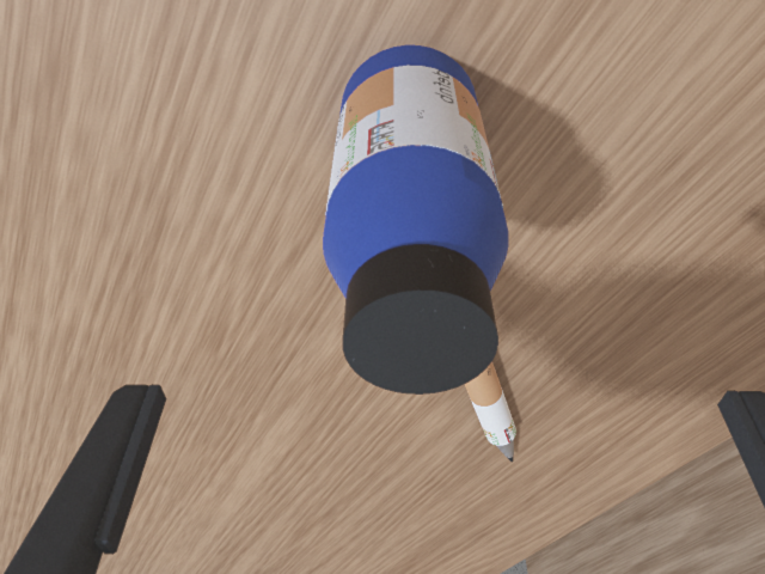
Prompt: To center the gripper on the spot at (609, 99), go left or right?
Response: right

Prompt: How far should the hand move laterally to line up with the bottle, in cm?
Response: 0.5 left

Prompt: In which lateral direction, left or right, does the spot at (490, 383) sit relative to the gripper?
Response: right

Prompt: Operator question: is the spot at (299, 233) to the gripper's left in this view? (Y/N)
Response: Y

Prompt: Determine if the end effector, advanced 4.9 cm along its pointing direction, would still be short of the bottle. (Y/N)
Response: N

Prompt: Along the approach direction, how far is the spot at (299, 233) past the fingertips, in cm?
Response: 10.2

